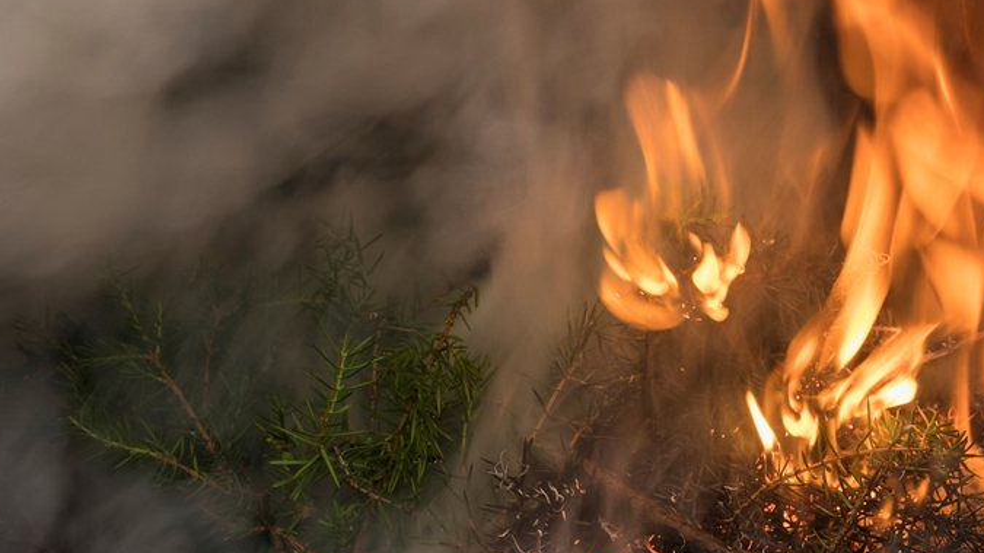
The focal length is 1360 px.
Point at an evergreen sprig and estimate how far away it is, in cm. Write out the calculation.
Location: (282, 391)
Endpoints: (64, 381), (478, 399)
Size in pixels = √((478 − 64)² + (399 − 381)²) = 414 px
Physical size ≈ 11.8 cm
Distance from the camera = focal length × physical size / size in pixels = 1360 × 11.8 / 414 = 38.8 cm
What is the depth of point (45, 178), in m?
0.41
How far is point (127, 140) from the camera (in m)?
0.42
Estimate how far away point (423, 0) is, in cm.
46.4
